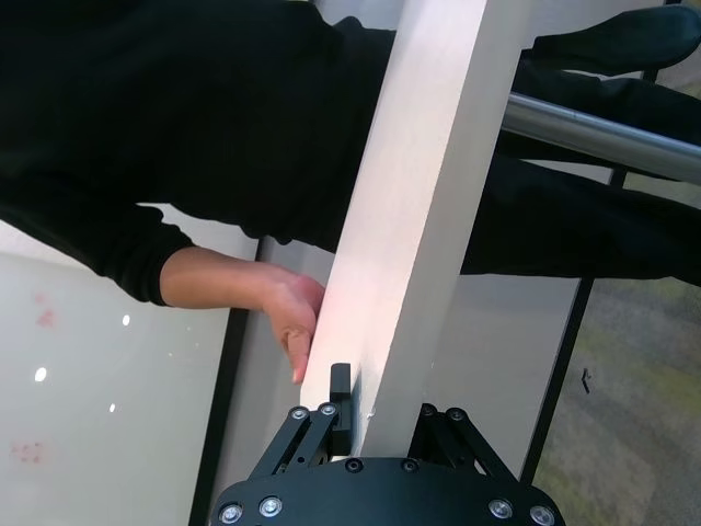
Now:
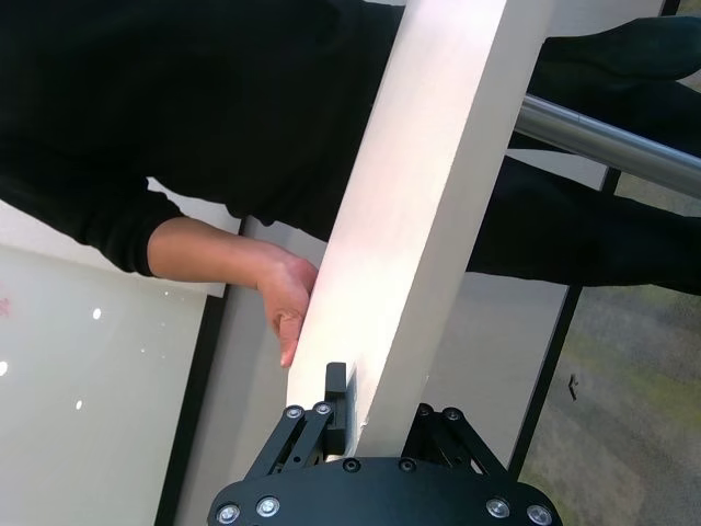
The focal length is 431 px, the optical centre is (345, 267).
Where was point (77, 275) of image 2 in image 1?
hidden
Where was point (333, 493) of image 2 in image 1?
on the gripper
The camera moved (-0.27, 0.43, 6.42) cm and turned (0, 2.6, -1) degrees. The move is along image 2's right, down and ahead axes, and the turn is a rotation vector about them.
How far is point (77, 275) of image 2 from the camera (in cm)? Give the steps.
In image 1: hidden, so can't triangulate
Estimated depth ≈ 106.9 cm
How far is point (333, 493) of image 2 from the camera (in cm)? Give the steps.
In image 1: it moves with the camera, so can't triangulate
Estimated depth ≈ 10.5 cm
